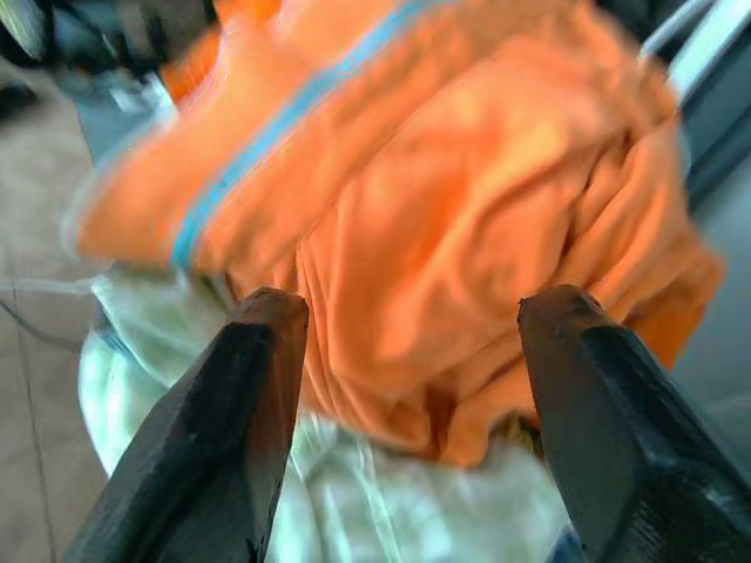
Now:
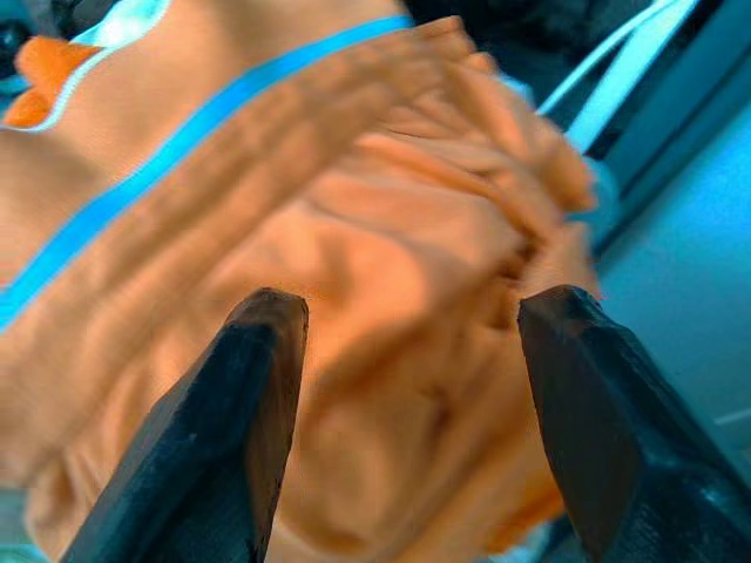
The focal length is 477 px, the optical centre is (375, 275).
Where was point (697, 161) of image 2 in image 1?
out of view
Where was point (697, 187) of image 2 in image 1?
out of view
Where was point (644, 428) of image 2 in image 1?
on the gripper
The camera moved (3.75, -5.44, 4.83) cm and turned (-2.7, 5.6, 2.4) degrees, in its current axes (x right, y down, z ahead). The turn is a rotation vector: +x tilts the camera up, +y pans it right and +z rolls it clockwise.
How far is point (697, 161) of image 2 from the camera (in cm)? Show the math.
Match in image 1: out of view, so can't triangulate
Estimated depth ≈ 54.6 cm
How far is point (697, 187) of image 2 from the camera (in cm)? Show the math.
Match in image 1: out of view, so can't triangulate
Estimated depth ≈ 56.7 cm
